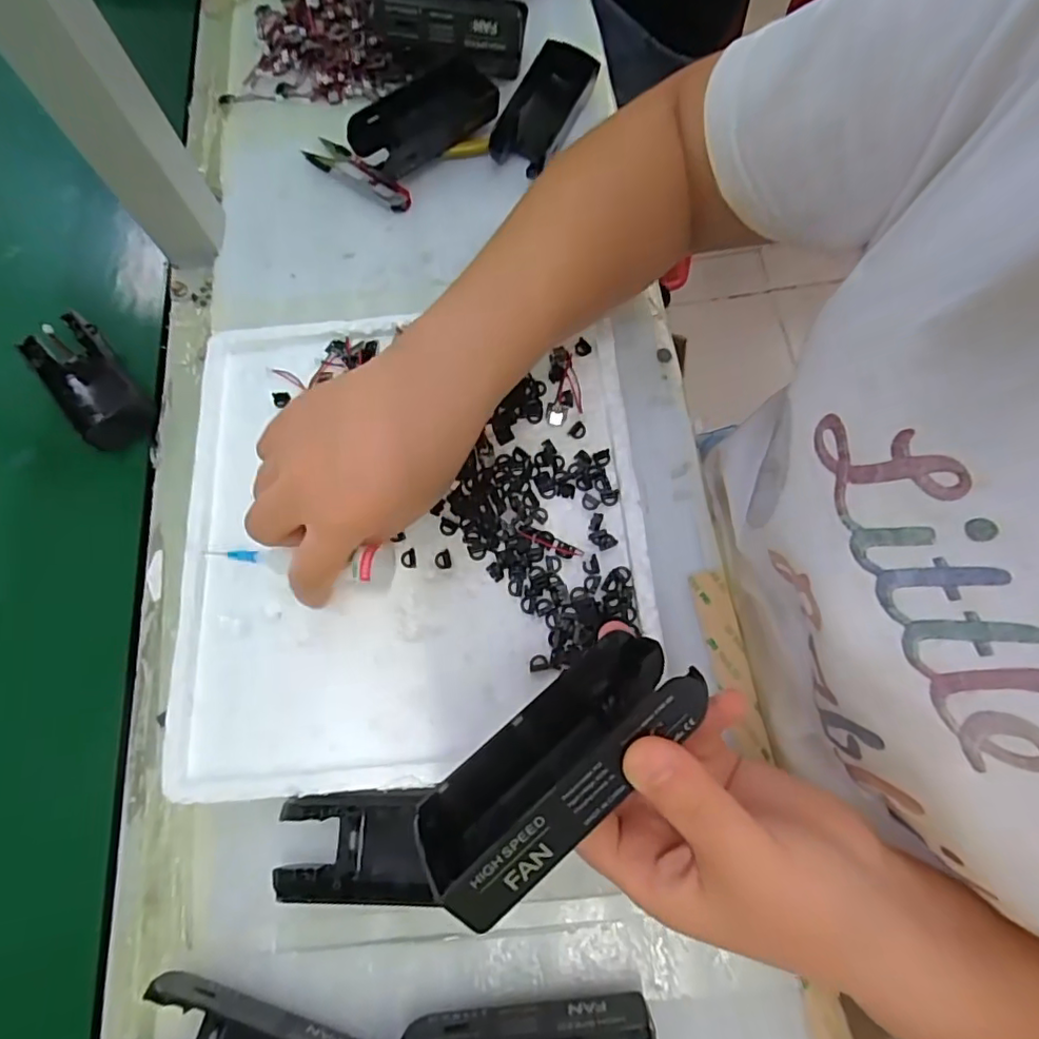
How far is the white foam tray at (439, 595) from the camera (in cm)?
33.4
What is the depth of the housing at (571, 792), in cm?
20.8
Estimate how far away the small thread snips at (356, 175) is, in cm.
43.9
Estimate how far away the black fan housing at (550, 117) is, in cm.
43.8
